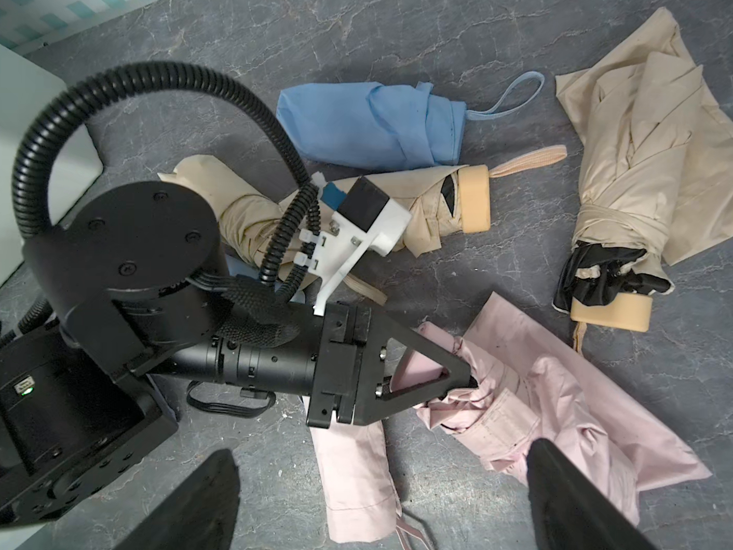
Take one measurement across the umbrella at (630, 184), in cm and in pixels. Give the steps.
True size ≈ 16.4 cm
Edges: (557, 86), (686, 258)
Apparent size = √((686 - 557)² + (258 - 86)²) = 215 px
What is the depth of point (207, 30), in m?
0.437
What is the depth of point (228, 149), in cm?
41.6
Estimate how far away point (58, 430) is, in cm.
15.6
